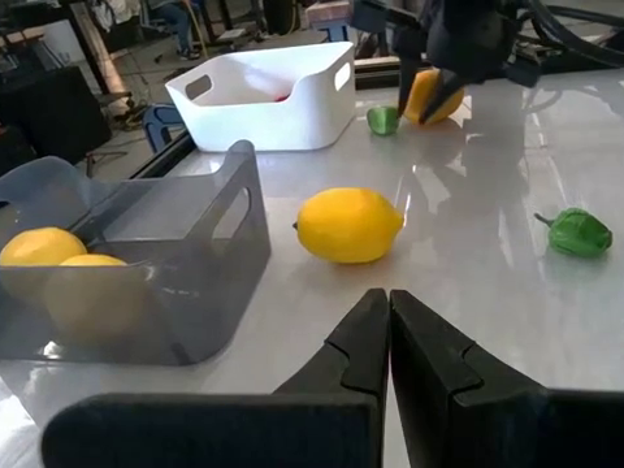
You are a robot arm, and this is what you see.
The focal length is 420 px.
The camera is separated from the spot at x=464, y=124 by 0.44 meters.
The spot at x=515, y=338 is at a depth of 0.21 meters.
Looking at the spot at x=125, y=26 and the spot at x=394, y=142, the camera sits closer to the spot at x=394, y=142.
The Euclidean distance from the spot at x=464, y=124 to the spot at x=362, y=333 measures 0.42 meters.
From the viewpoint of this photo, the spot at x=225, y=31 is 5.14 meters away.
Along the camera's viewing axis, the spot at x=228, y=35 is 5.13 meters out.
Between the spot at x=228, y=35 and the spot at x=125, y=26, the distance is 1.12 meters.
